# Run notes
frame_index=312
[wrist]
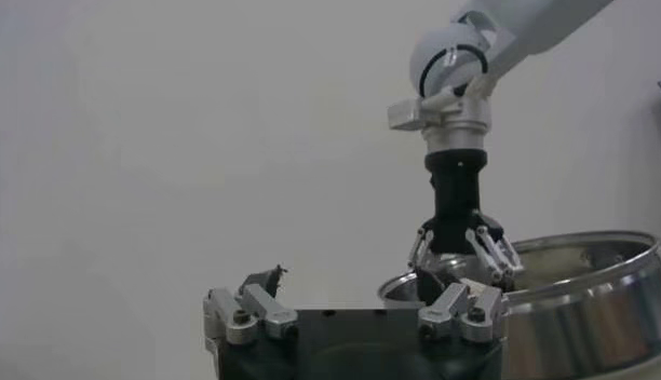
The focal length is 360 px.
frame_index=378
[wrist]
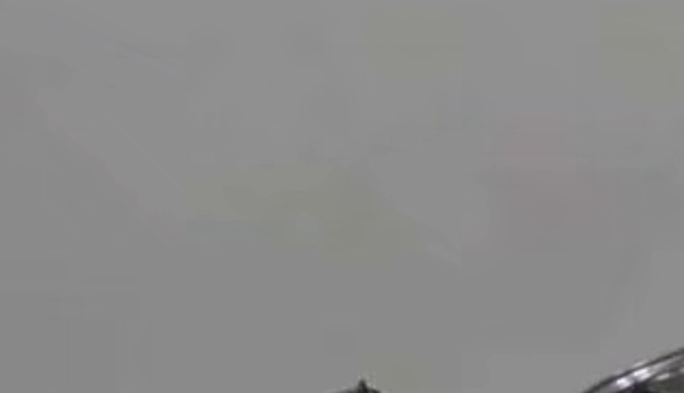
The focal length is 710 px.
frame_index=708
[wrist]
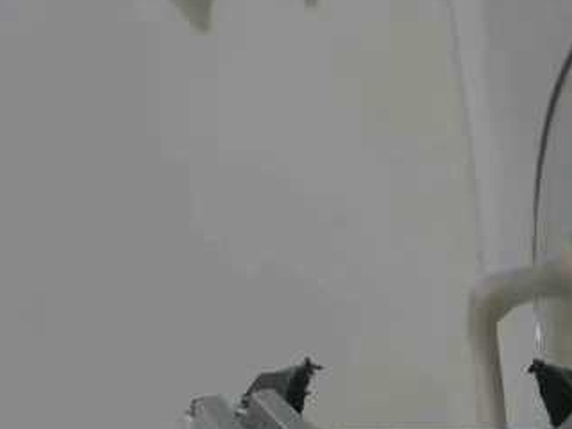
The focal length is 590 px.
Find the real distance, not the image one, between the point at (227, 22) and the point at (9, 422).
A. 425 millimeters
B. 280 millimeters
A
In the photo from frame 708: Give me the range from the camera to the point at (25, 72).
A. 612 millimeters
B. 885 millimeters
A
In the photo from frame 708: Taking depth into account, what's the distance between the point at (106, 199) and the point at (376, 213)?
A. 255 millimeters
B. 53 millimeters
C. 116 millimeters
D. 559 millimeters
A
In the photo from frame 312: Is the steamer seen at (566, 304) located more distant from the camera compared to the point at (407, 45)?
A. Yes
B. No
B
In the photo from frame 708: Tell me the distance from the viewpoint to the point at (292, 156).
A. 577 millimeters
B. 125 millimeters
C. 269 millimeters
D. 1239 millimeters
A
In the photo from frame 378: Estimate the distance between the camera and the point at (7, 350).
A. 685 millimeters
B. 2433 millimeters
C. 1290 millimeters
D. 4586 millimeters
A
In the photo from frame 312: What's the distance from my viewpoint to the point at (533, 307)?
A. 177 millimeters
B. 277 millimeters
B
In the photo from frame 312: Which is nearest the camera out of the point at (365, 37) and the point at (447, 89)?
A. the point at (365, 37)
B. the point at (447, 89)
B
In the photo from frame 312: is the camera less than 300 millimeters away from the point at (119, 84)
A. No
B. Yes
A
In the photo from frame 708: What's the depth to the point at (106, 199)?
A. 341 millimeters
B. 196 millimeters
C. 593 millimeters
C
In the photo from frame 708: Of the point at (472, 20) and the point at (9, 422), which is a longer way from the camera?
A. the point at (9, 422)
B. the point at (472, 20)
A
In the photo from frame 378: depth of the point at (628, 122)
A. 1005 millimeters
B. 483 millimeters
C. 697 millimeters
C
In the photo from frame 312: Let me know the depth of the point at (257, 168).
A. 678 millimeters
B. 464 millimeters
A
